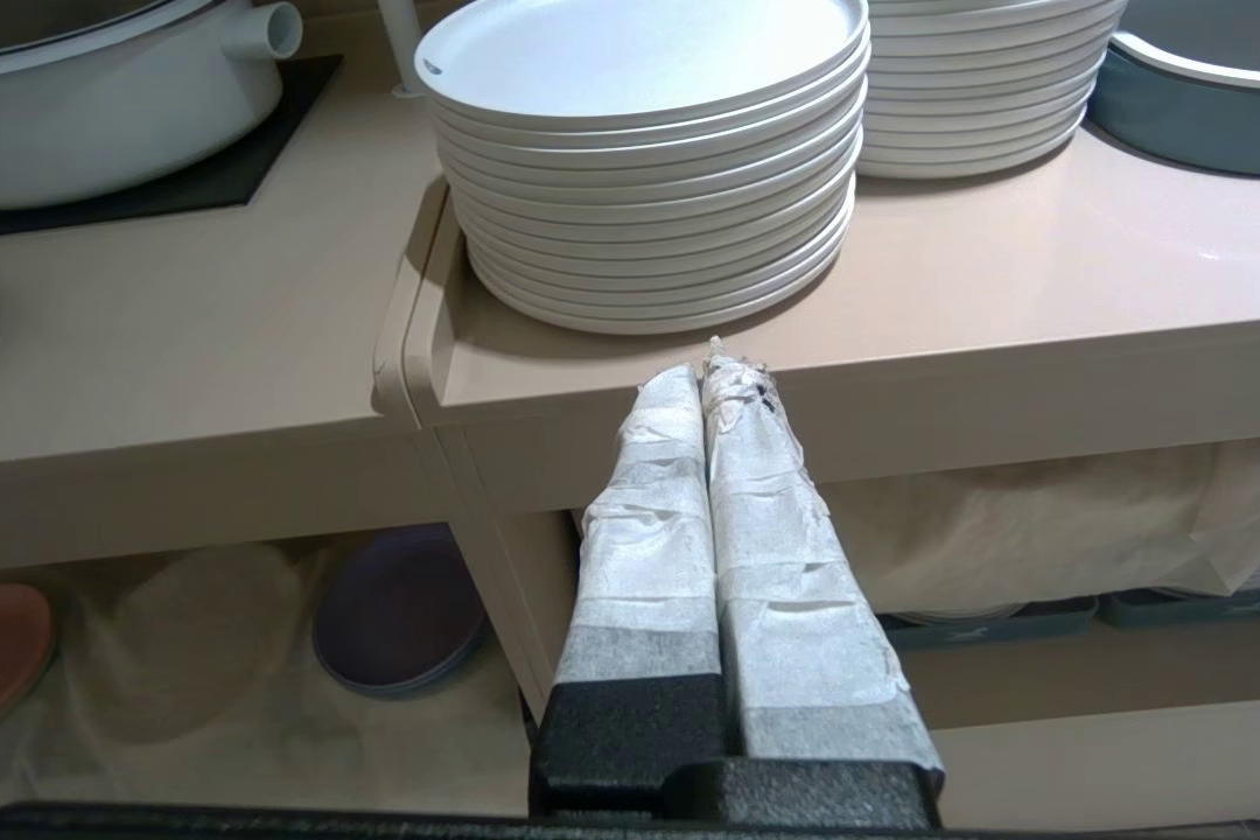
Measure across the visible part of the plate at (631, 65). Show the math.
True size ≈ 20.5 cm
Endpoints: (417, 65), (835, 65)
Size in pixels = 835 - 417 = 418 px
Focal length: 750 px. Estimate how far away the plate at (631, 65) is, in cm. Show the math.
Distance = focal length × true size / size in pixels = 750 × 20.5 / 418 = 36.8 cm
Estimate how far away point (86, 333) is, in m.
0.47
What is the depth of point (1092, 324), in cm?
37.5
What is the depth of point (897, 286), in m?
0.41
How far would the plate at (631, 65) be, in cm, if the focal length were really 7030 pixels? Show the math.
Distance = focal length × true size / size in pixels = 7030 × 20.5 / 418 = 344.8 cm
